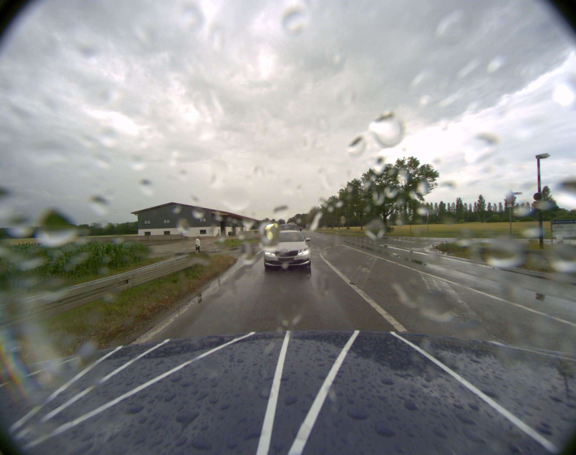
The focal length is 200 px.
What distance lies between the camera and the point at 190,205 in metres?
59.7

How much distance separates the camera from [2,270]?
23.4 ft

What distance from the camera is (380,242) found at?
1958 centimetres

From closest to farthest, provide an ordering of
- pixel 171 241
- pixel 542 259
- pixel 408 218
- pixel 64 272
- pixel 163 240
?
pixel 542 259 → pixel 64 272 → pixel 408 218 → pixel 171 241 → pixel 163 240

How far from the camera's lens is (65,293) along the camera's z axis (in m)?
7.65

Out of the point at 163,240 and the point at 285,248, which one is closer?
the point at 285,248

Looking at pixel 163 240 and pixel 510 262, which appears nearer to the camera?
pixel 510 262

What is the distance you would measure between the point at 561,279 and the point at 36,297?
56.5ft

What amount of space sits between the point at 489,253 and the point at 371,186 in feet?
89.5

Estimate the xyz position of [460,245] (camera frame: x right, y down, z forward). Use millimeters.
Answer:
(11026, 1005, 13043)

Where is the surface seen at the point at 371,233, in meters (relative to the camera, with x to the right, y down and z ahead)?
(15.09, 0.76, 36.93)

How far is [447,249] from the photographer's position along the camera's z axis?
466 inches

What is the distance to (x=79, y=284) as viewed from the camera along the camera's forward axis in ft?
29.2

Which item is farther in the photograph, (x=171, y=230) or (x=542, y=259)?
(x=171, y=230)

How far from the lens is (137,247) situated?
13.7 metres

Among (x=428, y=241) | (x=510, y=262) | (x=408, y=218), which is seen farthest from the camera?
(x=408, y=218)

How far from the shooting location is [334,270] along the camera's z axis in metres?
7.55

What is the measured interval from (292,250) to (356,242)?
14184 mm

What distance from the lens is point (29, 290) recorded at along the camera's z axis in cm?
789

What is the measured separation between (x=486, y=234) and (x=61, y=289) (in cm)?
3900

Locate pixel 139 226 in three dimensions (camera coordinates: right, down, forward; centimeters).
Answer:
(-4441, -112, 5987)

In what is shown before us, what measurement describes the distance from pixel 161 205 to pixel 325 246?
59.5 metres

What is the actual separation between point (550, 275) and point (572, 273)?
982 millimetres
